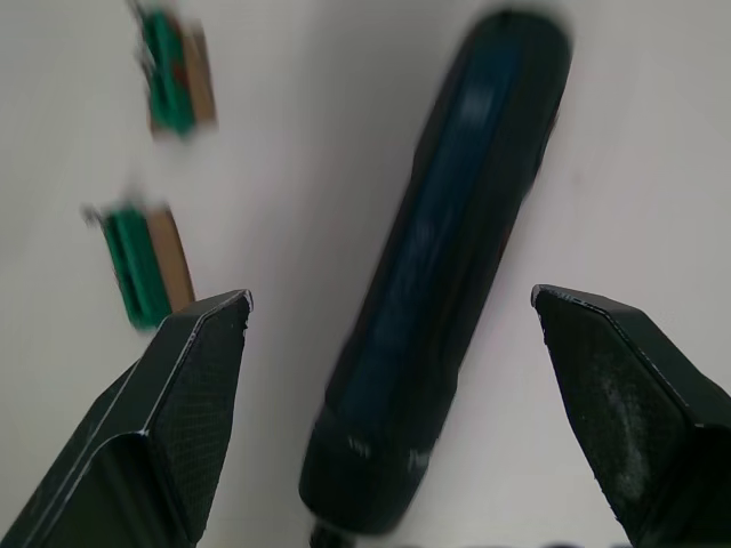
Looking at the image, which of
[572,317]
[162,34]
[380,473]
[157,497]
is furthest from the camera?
[162,34]

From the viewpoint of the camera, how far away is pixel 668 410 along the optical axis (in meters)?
0.061

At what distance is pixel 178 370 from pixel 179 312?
0.058 feet

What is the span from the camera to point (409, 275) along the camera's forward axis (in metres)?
0.130

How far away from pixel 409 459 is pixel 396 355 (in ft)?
0.103

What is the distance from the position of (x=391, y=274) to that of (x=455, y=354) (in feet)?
0.102

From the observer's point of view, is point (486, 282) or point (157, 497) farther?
point (486, 282)

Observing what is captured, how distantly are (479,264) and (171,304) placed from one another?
11.8cm

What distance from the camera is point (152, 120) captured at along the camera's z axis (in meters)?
0.181

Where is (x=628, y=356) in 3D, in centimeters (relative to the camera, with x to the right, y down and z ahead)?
(4.0, 1.3, 6.8)

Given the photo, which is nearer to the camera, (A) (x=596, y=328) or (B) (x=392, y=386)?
(A) (x=596, y=328)

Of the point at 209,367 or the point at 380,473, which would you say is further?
the point at 380,473

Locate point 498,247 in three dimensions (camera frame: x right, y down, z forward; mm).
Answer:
(40, -7, 137)

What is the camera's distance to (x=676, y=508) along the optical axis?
0.200 ft

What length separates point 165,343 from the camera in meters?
0.070

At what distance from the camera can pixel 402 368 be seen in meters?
0.128

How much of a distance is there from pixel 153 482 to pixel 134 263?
0.430ft

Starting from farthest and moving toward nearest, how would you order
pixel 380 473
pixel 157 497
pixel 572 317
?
pixel 380 473, pixel 572 317, pixel 157 497

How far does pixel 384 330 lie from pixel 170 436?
7.6 cm

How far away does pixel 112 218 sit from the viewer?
17.4 cm

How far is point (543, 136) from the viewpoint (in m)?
0.139

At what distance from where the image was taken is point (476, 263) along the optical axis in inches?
5.20

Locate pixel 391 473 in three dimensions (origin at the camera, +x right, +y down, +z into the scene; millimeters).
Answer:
(7, 59, 128)
